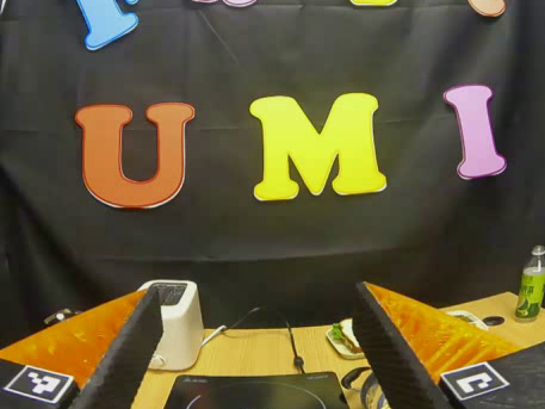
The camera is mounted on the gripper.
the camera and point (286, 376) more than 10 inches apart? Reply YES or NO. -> YES
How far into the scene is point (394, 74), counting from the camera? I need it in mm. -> 975 millimeters
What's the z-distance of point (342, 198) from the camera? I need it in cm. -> 98.5 centimeters
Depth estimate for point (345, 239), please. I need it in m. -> 0.987 meters
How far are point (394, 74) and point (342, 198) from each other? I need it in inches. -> 16.6 inches
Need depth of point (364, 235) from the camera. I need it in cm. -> 98.5 centimeters
